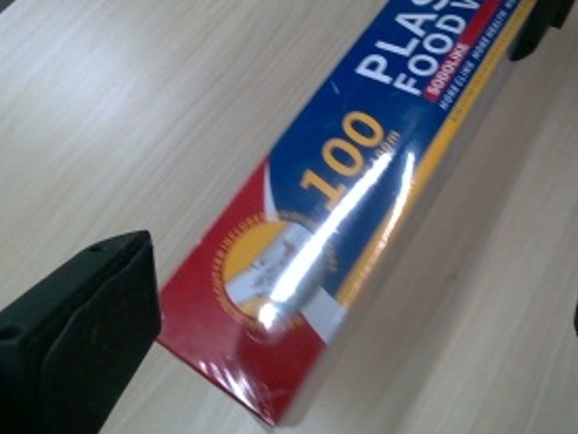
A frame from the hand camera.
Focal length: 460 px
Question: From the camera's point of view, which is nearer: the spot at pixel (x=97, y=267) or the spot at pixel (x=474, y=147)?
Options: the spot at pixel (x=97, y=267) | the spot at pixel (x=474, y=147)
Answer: the spot at pixel (x=97, y=267)

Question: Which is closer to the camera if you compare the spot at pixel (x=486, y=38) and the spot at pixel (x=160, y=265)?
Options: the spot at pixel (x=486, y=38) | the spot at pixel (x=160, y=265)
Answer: the spot at pixel (x=486, y=38)

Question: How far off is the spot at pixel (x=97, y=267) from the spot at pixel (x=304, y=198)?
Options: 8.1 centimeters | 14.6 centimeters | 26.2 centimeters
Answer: 8.1 centimeters

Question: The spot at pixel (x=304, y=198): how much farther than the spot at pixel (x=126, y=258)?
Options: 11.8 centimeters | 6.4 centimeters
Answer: 6.4 centimeters

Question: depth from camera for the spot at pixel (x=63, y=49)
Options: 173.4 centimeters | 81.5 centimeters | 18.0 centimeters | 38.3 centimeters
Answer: 38.3 centimeters

